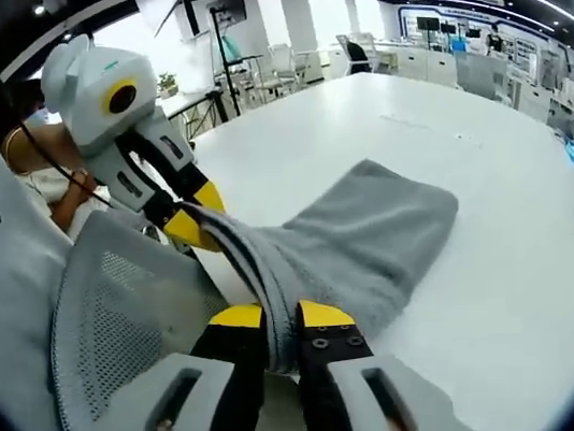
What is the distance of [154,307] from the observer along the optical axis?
0.649 ft

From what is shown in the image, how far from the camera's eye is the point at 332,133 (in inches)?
20.33

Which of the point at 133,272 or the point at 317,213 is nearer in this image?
the point at 133,272

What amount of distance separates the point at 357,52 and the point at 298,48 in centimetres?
209.5

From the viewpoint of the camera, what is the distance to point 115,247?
0.638ft

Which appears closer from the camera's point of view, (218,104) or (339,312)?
(339,312)

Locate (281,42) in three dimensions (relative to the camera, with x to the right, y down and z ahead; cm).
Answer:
(-7.2, -339.3, 352.0)

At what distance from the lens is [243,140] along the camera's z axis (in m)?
0.591

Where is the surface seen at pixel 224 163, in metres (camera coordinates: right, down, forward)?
(-0.147, -0.120, 0.508)

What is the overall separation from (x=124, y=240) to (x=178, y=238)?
11.9 cm

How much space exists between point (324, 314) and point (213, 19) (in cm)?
218.0

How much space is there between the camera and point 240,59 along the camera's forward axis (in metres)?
1.587

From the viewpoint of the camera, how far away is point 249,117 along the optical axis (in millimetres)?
735

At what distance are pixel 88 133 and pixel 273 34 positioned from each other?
493.3 centimetres

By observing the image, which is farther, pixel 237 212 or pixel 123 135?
pixel 237 212

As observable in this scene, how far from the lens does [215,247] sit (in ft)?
0.556

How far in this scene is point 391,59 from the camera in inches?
87.50

